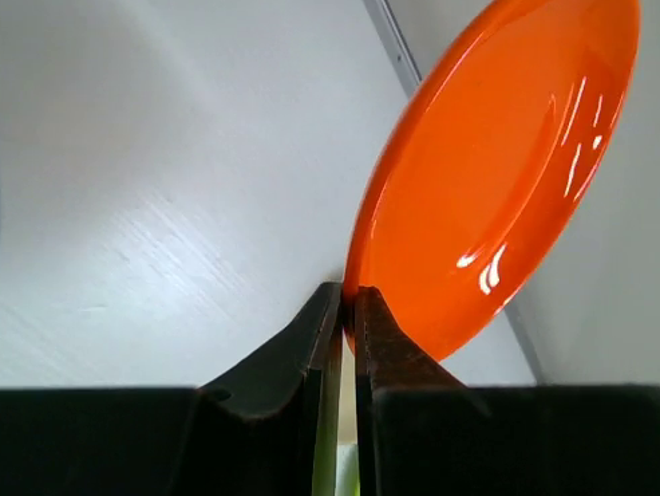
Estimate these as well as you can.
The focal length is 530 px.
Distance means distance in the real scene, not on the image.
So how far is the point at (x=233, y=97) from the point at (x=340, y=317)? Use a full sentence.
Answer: The vector from the point at (x=233, y=97) to the point at (x=340, y=317) has a length of 0.258 meters.
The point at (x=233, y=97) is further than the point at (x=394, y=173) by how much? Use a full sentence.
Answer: The extra depth of the point at (x=233, y=97) over the point at (x=394, y=173) is 0.225 meters.
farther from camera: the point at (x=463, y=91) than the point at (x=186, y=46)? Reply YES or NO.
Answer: NO
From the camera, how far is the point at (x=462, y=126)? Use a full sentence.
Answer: From the viewpoint of this photo, the point at (x=462, y=126) is 0.143 meters away.
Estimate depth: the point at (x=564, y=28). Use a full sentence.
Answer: The point at (x=564, y=28) lies at roughly 0.147 meters from the camera.
